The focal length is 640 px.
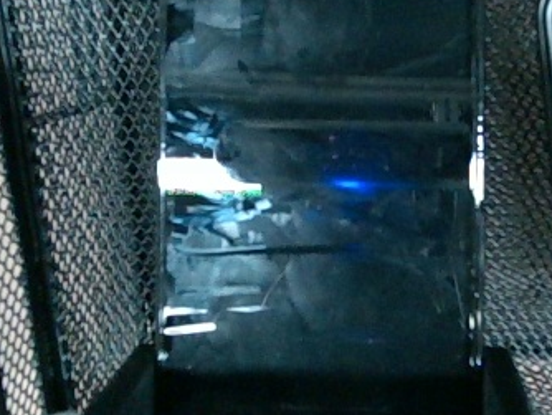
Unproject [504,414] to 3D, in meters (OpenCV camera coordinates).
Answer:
(0.044, 0.039, 0.121)

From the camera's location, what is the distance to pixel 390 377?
13.9 centimetres

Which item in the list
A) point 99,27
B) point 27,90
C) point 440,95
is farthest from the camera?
point 99,27

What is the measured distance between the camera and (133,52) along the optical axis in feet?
0.754

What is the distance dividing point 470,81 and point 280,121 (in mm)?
42

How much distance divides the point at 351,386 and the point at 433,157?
5.2cm

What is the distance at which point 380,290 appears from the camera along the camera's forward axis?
0.138 m

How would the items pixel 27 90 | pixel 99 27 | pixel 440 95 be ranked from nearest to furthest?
pixel 440 95 → pixel 27 90 → pixel 99 27

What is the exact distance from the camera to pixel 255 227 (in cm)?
14.1

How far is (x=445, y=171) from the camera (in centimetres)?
13.5

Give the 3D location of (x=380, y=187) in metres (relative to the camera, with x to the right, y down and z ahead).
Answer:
(0.023, -0.004, 0.137)

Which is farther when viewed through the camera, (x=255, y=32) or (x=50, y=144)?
(x=50, y=144)

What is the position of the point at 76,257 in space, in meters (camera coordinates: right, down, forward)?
(-0.058, 0.014, 0.202)

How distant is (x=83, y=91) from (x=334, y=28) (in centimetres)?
10.0

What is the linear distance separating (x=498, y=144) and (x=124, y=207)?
0.493 feet

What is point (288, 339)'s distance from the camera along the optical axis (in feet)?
0.465

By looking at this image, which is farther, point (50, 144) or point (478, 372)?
point (50, 144)

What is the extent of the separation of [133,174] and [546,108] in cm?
15.3

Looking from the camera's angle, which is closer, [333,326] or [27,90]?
[333,326]

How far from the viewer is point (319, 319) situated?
14.1cm

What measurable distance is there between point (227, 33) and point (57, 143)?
2.98 inches

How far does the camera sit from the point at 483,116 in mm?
135

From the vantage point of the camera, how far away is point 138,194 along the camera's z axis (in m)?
0.245
